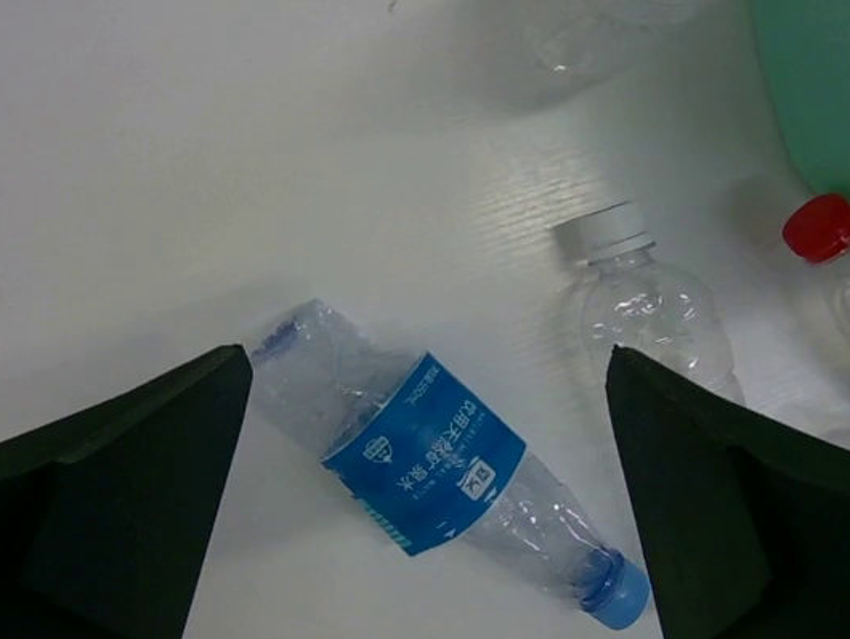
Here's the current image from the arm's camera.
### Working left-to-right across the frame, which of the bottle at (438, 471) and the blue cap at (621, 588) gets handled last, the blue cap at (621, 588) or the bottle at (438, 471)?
The blue cap.

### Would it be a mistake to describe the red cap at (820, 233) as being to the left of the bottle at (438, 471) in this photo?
Yes.

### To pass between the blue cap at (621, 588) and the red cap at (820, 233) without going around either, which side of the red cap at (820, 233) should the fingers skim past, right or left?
Left.

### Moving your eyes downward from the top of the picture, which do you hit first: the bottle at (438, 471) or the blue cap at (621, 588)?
The bottle.

